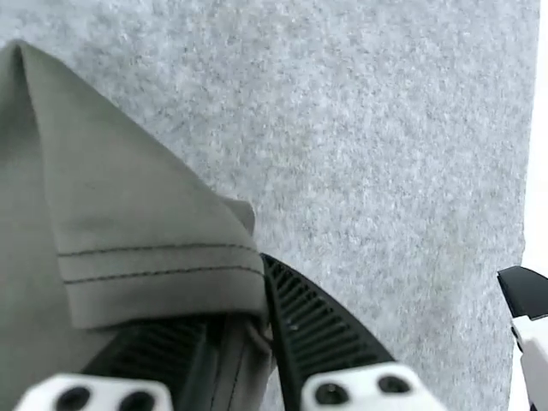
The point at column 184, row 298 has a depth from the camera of one hundred three millimetres.
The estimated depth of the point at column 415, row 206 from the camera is three hundred millimetres.
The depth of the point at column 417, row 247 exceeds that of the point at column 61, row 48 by one hundred forty-four millimetres.
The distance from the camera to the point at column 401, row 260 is two hundred eighty-four millimetres.
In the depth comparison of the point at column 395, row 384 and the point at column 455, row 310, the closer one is the point at column 395, row 384.
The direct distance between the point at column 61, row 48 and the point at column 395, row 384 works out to one hundred sixty-four millimetres.
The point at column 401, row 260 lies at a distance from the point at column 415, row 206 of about forty-five millimetres.
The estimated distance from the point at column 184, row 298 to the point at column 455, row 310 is two hundred ninety-six millimetres.
